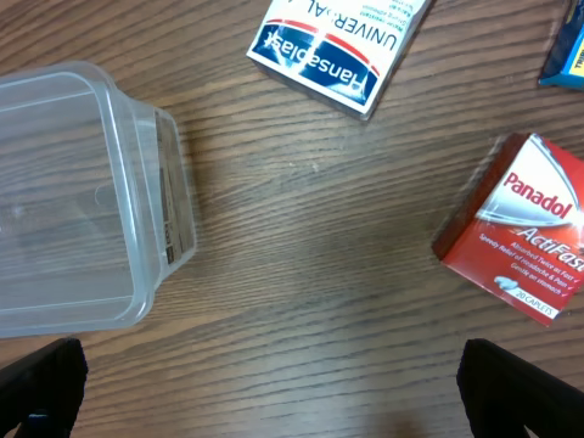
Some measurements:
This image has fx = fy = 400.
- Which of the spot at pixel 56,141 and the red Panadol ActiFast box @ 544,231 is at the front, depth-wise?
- The red Panadol ActiFast box @ 544,231.
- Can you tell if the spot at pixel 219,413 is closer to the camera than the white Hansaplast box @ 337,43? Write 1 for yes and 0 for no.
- 0
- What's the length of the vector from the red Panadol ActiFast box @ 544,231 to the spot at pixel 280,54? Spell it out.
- One hundred seventy-seven millimetres.
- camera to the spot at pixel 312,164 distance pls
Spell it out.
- Two hundred sixty-nine millimetres.
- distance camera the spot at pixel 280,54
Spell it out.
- Two hundred twenty-five millimetres.
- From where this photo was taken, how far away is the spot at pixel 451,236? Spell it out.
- Two hundred forty-six millimetres.
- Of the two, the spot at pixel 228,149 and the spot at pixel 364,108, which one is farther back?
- The spot at pixel 228,149.
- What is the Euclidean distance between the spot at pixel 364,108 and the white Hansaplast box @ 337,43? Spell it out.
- Thirty-nine millimetres.
